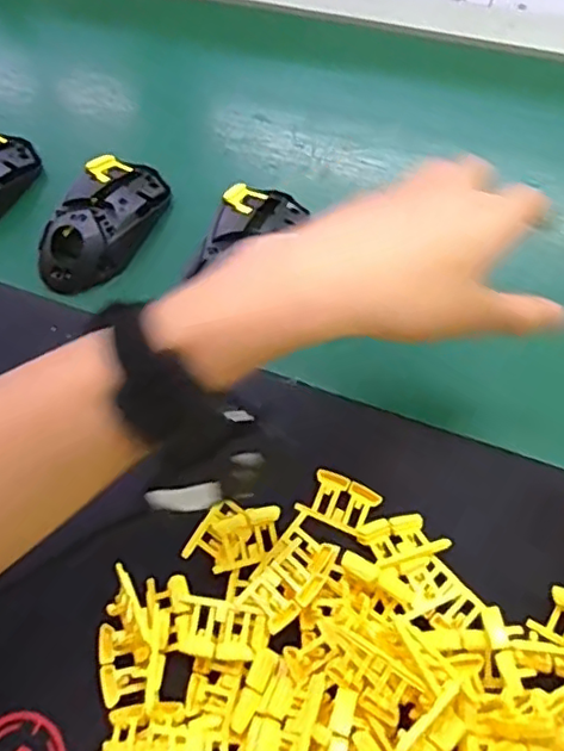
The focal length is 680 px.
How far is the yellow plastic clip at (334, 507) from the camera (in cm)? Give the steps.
Edge pixels: (315, 476), (382, 504)
Real span ≈ 3.9 cm
Apparent span = √((382 − 315)² + (504 − 476)²) = 73 px
Depth = focal length × real span ÷ apparent span = 680 × 3.9 ÷ 73 = 36.3 cm
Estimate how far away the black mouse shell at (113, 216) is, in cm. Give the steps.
Edge pixels: (143, 164), (54, 292)
Real span ≈ 11.3 cm
Apparent span = √((143 − 54)² + (292 − 164)²) = 156 px
Depth = focal length × real span ÷ apparent span = 680 × 11.3 ÷ 156 = 49.3 cm
